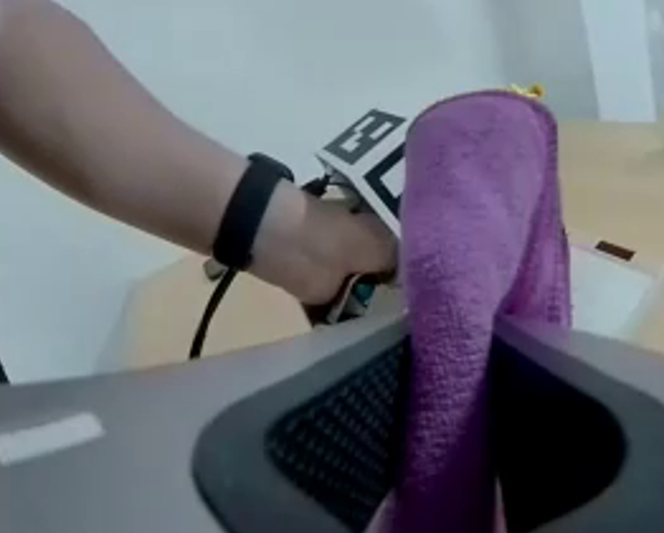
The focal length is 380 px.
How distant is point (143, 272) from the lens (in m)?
0.845

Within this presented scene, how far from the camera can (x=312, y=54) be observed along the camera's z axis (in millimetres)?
821

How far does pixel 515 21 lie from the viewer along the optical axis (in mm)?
1008

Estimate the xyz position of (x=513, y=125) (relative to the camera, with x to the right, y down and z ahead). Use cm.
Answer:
(5.2, -3.9, 9.8)

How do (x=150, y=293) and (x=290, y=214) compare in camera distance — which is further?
(x=150, y=293)

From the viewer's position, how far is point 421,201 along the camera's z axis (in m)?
0.105

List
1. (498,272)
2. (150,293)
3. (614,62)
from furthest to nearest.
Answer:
(614,62), (150,293), (498,272)

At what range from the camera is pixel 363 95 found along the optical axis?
35.58 inches

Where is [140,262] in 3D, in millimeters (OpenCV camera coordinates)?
(-400, 8, 839)

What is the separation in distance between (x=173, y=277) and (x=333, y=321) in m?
0.584

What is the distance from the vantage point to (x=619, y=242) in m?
0.386

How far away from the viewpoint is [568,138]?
68.0 cm

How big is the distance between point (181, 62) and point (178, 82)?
1.64 inches

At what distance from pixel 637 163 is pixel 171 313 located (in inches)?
32.14

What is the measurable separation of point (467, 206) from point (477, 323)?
0.031 metres

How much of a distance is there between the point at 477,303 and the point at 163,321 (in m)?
0.636

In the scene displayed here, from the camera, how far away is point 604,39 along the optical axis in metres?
0.879

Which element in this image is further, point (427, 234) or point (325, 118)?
point (325, 118)

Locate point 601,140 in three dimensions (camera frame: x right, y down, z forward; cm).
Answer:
(53.1, -22.4, 60.8)

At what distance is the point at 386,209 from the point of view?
9.52 inches

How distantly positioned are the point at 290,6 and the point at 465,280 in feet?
2.920

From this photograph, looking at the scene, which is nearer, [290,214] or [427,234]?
[427,234]

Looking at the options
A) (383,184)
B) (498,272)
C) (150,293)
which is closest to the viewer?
(498,272)
